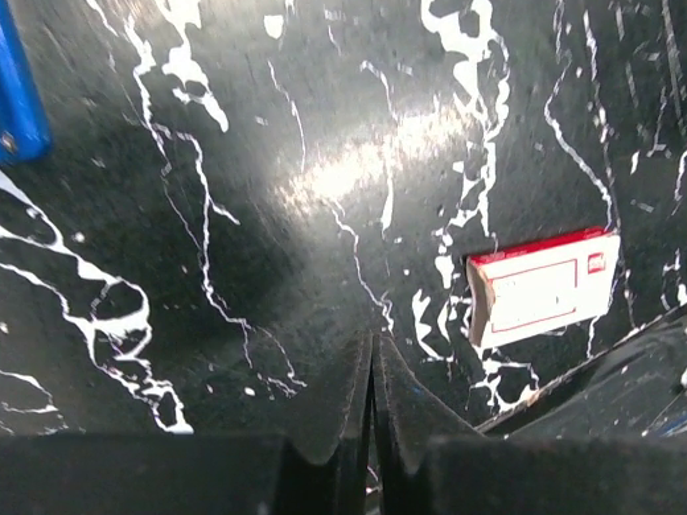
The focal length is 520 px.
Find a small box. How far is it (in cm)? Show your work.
Position in the image: (535, 288)
Endpoints: (473, 303), (613, 271)
Size in pixels = √((613 - 473)² + (303 - 271)²) = 144 px
True size ≈ 6.6 cm
Depth = focal length · true size / size in pixels = 520 · 6.6 / 144 = 23.8 cm
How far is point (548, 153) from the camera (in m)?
0.213
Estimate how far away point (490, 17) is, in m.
0.185
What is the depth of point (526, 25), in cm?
19.0
